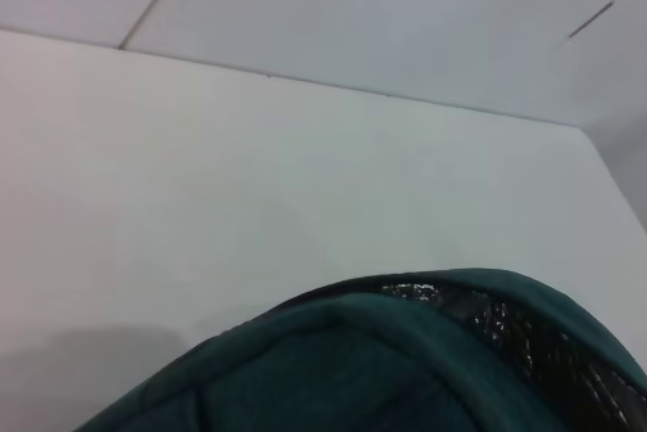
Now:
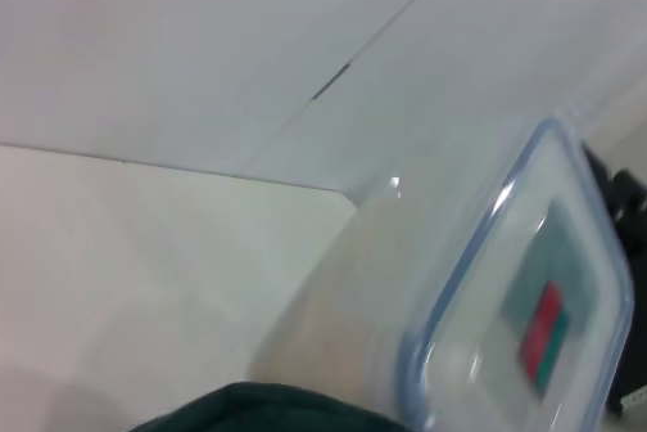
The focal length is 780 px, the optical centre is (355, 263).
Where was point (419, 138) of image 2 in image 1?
out of view
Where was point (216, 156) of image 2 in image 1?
[467, 91]
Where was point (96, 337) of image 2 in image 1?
[362, 255]
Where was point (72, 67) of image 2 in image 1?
[361, 13]
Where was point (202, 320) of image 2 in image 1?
[445, 247]
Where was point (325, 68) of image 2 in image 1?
[586, 8]
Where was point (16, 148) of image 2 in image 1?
[304, 83]
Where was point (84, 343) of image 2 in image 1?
[352, 260]
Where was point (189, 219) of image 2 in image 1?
[438, 151]
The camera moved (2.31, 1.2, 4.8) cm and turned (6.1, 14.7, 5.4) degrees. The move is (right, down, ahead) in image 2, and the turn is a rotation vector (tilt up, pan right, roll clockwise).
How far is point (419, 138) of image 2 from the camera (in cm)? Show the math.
Same point in image 1: out of view, so can't triangulate
Depth by eye ≈ 85.7 cm
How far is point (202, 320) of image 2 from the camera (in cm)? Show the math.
Same point in image 1: (445, 247)
Lens distortion: small
Corrected for the turn = (445, 247) rotated by (-6.1, -14.7, -5.4) degrees = (246, 332)
Shift in x = 246 - 202 = 44 px
Pixels from centre = 246 - 355 = -109 px
Depth = (focal length * move right - pixels from centre * move ahead) / shift = (780 * 2.31 - (-109) * 4.8) / 44 = (1801.8 - (-523.2)) / 44 = 2325 / 44 = 52.8 cm
